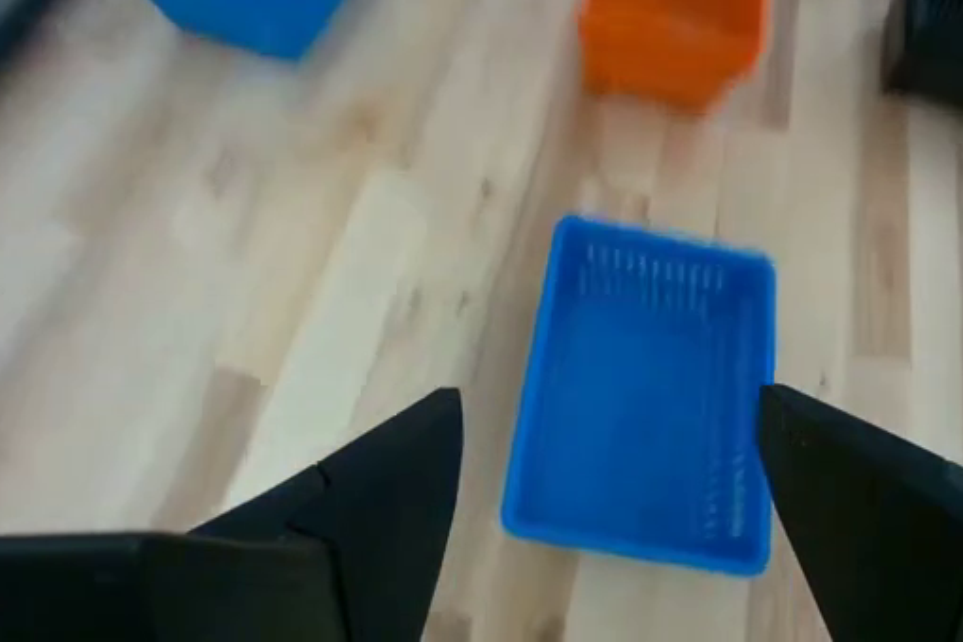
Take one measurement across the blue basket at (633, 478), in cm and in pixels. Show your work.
Actual size ~ 15.3 cm
Edge pixels: (630, 556), (683, 242)
Size in the image = sqrt((683 - 630)**2 + (556 - 242)**2) = 318 px
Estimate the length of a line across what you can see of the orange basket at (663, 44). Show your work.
Actual size ~ 11.3 cm
Edge pixels: (580, 35), (765, 35)
Size in the image = 765 - 580 = 185 px
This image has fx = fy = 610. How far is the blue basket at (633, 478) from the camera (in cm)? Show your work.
Depth = focal length * actual size / size in the image = 610 * 15.3 / 318 = 29.3 cm
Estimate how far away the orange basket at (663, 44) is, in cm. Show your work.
Depth = focal length * actual size / size in the image = 610 * 11.3 / 185 = 37.3 cm
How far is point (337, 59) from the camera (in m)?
0.408
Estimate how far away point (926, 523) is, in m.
0.065
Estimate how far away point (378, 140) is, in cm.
38.7
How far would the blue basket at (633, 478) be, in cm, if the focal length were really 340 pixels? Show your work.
Depth = focal length * actual size / size in the image = 340 * 15.3 / 318 = 16.4 cm
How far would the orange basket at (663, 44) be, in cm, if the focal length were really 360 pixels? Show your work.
Depth = focal length * actual size / size in the image = 360 * 11.3 / 185 = 22.0 cm
